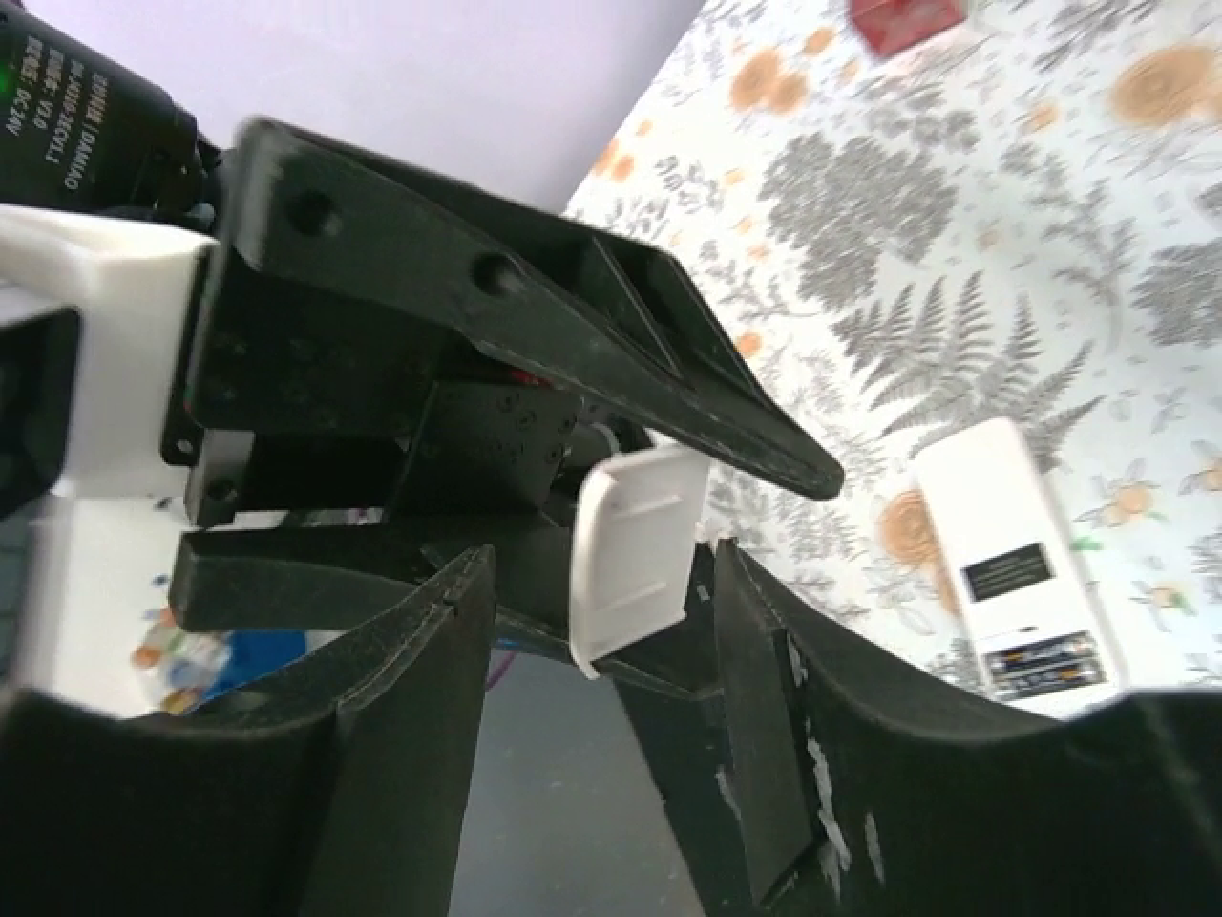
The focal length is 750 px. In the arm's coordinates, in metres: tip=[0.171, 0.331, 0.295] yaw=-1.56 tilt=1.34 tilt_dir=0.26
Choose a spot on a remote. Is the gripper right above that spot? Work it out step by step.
Remote: pixel (1041, 640)
Going straight down, the gripper lands at: (605, 563)
Error right in the image ~ -0.008 m, after correcting for the viewing angle (in raw pixels, the point is right of the landing spot)
Error up in the image ~ 0.009 m, after correcting for the viewing angle (in raw pixels, the point is below the landing spot)
Image right, in the arm's axes = (cos(yaw), sin(yaw)) = (cos(-1.56), sin(-1.56)) = (0.011, -1.000)
Image up, in the arm's axes = (-sin(yaw), cos(yaw)) = (1.000, 0.011)
Move = error right * image right + error up * image up = -0.008 * (0.011, -1.000) + 0.009 * (1.000, 0.011) = (0.009, 0.008) m
Target = tip + move = (0.171, 0.331) + (0.009, 0.008) = (0.180, 0.339) m
Length of the move = sqrt(0.009**2 + 0.008**2) = 0.012 m
Lined up (within 0.02 m)? 0.012 < 0.02, so yes
